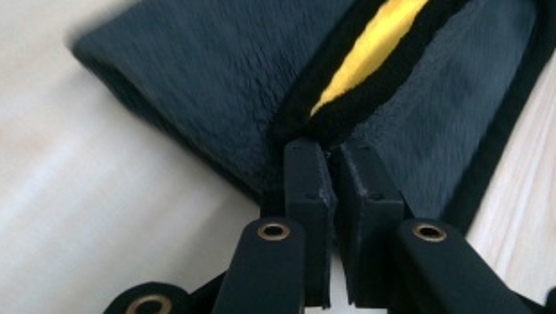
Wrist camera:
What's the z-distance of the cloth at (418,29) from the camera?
5.0 in from the camera.

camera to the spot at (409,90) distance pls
Its depth is about 5.2 in.

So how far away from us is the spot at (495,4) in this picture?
It's about 7.6 in away.

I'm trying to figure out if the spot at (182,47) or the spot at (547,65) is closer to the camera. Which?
The spot at (182,47) is nearer.

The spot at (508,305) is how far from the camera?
It's roughly 2.1 in from the lens.

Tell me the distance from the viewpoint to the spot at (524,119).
The depth is 6.7 in.

